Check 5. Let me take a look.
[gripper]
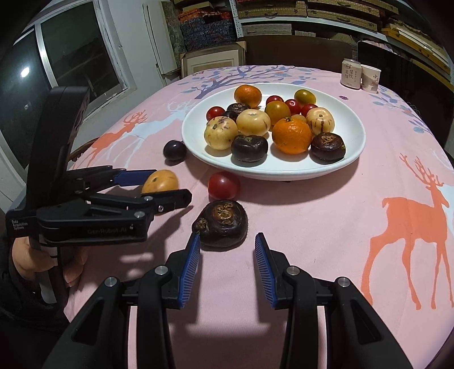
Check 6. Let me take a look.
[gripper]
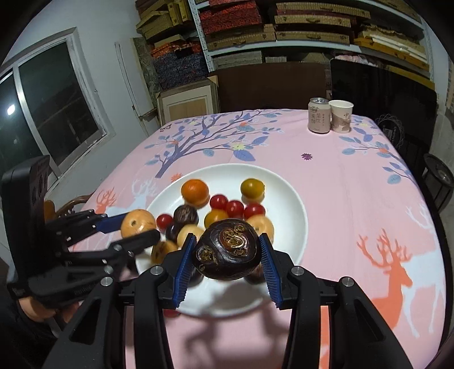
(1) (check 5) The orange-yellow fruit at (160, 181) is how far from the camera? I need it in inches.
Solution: 6.3
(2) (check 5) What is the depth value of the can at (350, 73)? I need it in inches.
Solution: 12.5
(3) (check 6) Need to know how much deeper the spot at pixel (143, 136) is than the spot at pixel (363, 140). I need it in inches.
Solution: 44.6
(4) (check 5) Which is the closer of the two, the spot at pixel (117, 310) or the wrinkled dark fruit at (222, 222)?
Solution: spot at pixel (117, 310)
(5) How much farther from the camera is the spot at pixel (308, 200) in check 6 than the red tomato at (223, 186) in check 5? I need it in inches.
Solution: 4.4
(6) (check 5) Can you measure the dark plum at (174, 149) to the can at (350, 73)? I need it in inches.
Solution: 20.6
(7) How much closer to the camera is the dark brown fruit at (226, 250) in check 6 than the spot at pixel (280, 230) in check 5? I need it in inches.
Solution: 1.6
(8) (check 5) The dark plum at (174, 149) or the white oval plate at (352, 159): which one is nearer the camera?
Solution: white oval plate
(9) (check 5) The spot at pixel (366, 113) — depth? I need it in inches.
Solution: 10.0
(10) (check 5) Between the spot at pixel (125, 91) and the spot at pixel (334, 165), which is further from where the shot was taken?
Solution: spot at pixel (125, 91)
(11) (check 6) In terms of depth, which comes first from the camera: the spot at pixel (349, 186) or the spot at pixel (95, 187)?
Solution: spot at pixel (349, 186)
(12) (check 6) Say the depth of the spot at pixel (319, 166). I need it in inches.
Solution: 12.8
